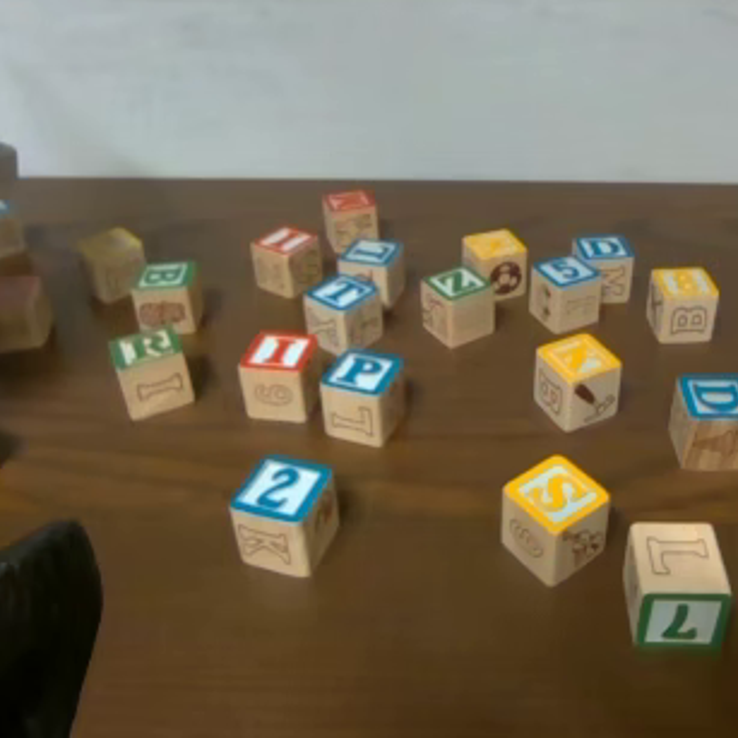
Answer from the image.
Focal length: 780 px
How broad is the green-faced cube at (455, 292) (inches)? Answer in JSON.
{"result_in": 1.6}
How far back from the lens is the green-faced cube at (455, 292) (inches)? Answer in JSON.
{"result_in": 16.2}
How broad is the yellow-faced cube at (578, 366) (inches)? Answer in JSON.
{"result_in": 1.5}
How far away from the viewer does the yellow-faced cube at (578, 366) sit (inches)? Answer in JSON.
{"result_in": 13.9}
